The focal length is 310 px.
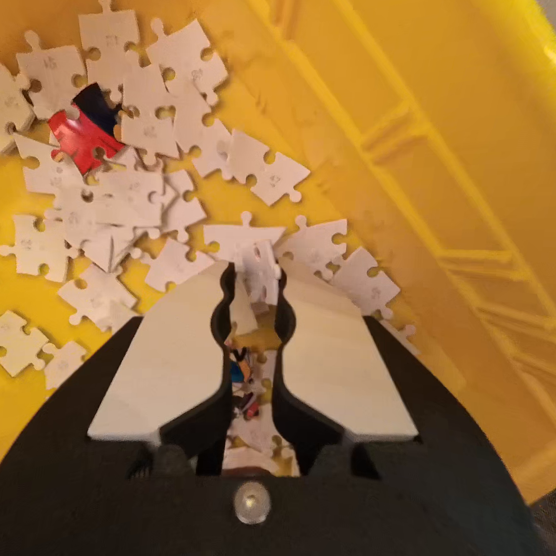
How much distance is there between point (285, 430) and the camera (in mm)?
73

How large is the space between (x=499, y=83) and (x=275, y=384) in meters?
0.075

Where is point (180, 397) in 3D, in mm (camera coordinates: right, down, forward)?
(-22, 27, 67)

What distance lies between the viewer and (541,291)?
3.38 inches

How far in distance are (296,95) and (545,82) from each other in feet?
0.243

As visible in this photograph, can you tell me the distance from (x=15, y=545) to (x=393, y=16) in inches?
4.55

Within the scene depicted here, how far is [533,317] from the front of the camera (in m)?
0.094

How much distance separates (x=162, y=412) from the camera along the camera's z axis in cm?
6.4

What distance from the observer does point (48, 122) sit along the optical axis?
12.7 cm

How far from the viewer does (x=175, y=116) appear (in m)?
0.138

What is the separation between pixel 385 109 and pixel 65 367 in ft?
0.576

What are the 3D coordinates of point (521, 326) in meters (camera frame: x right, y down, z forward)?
(0.074, 0.015, 0.100)

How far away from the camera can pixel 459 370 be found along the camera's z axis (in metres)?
0.167

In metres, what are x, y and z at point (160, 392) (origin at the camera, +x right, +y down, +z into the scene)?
(-0.027, 0.027, 0.068)

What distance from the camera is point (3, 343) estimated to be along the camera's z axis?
144mm

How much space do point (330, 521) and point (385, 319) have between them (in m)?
0.126

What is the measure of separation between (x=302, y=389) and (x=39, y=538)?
52 millimetres

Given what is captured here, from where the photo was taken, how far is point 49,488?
0.050 metres
